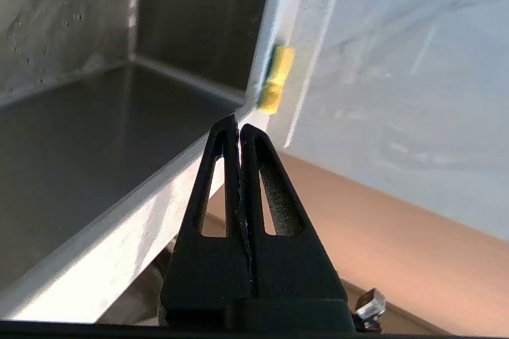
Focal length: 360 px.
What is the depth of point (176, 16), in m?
0.511
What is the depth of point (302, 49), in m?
0.581
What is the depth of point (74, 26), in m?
0.462
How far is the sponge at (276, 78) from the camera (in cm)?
52.2
